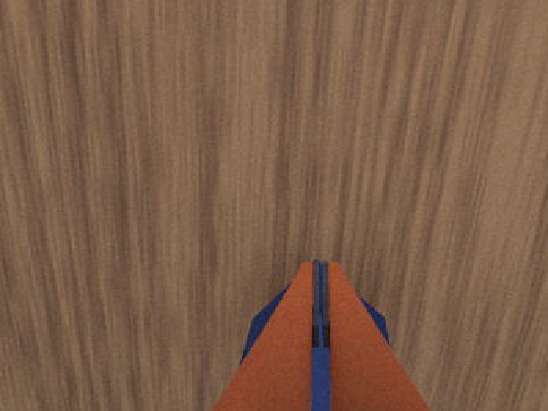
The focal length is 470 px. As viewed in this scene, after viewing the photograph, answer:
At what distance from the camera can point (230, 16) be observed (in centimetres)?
13.7

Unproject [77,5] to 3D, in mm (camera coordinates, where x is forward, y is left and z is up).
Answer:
(142, 56, 57)

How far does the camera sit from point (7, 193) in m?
0.165

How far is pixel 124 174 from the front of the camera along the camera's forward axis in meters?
0.158

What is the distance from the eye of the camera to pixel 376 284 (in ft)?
0.527

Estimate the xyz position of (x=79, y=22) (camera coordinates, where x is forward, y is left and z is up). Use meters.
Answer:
(0.143, 0.056, 0.053)

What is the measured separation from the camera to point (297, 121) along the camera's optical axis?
145 millimetres

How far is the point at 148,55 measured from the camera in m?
0.144

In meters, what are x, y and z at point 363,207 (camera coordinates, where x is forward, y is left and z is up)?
(0.152, -0.030, -0.001)

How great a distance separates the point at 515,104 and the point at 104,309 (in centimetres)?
15.7

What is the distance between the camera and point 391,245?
0.509 feet

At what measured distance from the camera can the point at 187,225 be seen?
0.529 ft

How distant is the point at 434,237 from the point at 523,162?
3.6 cm

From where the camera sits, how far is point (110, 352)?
184mm
